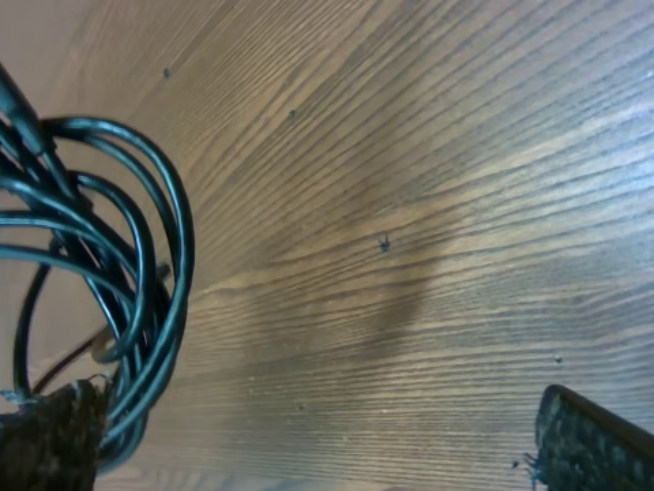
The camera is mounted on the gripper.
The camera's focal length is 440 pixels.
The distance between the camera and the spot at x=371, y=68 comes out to 26.6 cm.
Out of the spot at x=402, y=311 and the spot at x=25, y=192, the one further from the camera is the spot at x=402, y=311.
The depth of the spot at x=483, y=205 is 22.6 cm.
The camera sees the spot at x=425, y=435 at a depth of 25.7 cm.
